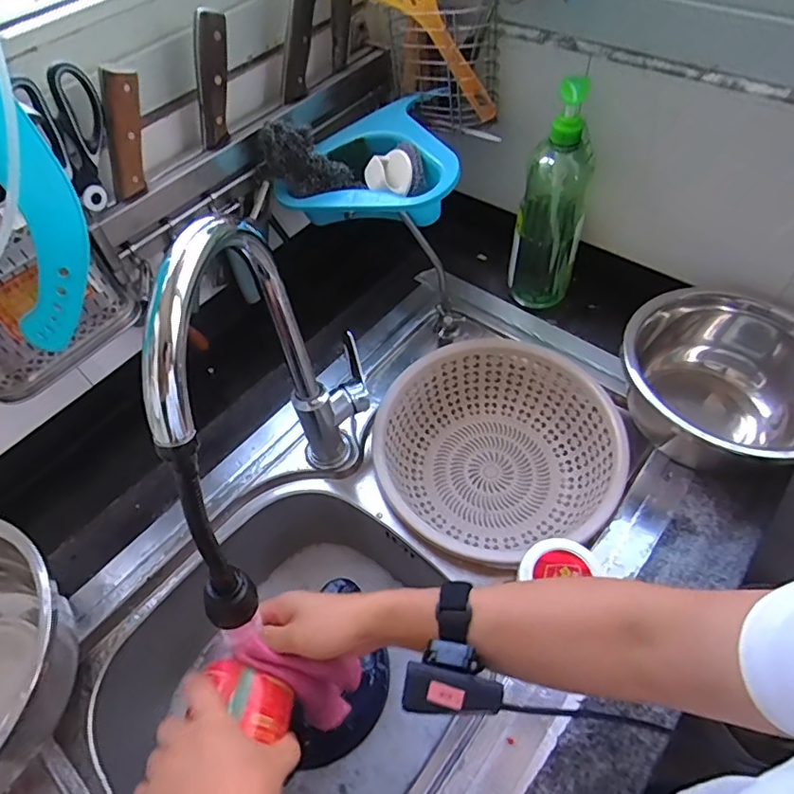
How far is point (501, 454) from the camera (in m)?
0.63
